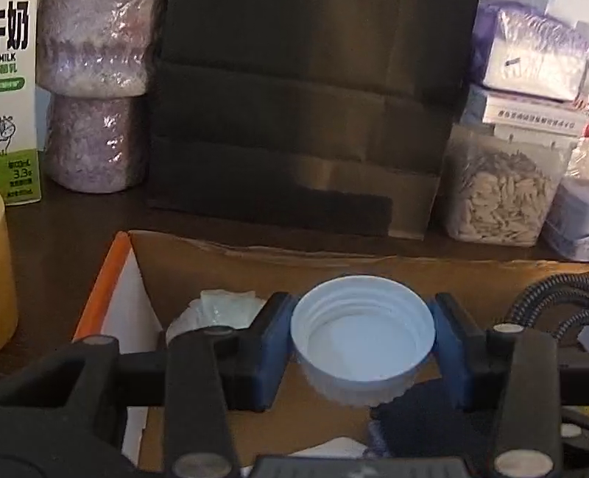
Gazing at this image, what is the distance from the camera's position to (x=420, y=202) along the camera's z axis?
48.0cm

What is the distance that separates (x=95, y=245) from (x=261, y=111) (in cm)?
17.5

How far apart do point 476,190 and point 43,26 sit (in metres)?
0.406

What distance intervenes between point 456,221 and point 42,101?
406mm

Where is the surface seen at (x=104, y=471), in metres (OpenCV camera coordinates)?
(-0.024, 0.029, 0.061)

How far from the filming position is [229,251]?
30.3 cm

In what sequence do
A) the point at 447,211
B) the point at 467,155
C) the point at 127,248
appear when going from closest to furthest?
1. the point at 127,248
2. the point at 467,155
3. the point at 447,211

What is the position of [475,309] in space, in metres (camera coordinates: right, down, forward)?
(0.113, 0.047, 0.333)

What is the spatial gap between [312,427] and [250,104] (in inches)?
10.83

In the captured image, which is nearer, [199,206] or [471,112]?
[471,112]

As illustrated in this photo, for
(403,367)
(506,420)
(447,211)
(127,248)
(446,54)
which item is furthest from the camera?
(447,211)

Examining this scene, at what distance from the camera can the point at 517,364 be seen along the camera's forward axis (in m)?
0.087

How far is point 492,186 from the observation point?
47.2 cm

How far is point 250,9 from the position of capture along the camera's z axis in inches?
16.36

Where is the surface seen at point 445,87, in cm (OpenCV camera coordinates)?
(12.5, -12.5, 43.4)

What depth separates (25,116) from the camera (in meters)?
0.411

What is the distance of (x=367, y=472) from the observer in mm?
61

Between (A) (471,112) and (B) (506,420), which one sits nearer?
(B) (506,420)

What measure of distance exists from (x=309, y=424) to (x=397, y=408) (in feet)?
0.164

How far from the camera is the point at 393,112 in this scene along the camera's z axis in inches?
17.66

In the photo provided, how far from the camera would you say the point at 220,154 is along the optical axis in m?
0.467

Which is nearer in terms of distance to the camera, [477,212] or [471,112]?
[471,112]

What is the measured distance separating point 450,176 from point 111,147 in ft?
1.024
